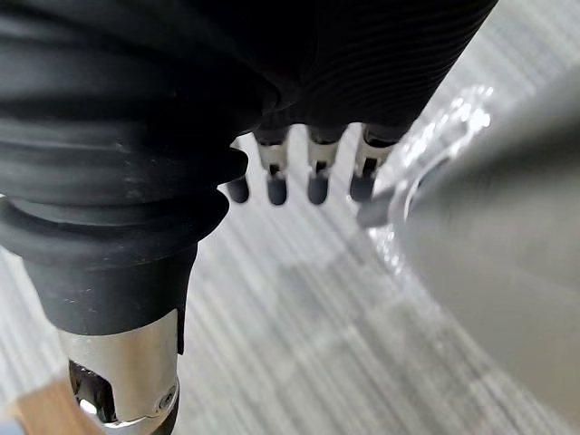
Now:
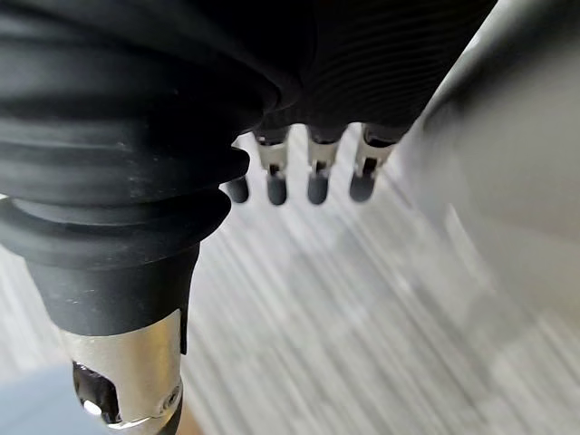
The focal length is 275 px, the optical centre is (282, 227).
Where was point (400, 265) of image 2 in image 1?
[364, 313]
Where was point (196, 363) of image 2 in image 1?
hidden
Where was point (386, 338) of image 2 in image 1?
[355, 387]
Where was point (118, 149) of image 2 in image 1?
on the gripper
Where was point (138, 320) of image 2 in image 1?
on the gripper
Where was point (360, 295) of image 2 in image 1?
[328, 344]
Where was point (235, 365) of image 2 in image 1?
[207, 415]
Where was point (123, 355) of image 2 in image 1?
on the gripper
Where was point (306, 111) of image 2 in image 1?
on the gripper
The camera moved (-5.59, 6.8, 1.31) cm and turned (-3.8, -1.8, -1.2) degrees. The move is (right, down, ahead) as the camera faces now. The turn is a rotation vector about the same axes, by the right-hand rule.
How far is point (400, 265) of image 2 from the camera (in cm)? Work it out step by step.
Same point in image 1: (364, 313)
Lens distortion: small
With the camera's turn undone = (364, 313) rotated by (3.8, 1.8, 1.2) degrees = (370, 296)
Shift in y = 296 - 265 = 31 px
Pixels from centre = 296 - 227 = 69 px
Depth = (focal length * move down - pixels from centre * move ahead) / shift = (275 * 6.8 - 69 * 1.31) / 31 = (1870 - 90.39) / 31 = 1779.61 / 31 = 57.4 cm
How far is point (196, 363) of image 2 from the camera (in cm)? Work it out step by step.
Same point in image 1: hidden, so can't triangulate
Depth ~ 81.3 cm
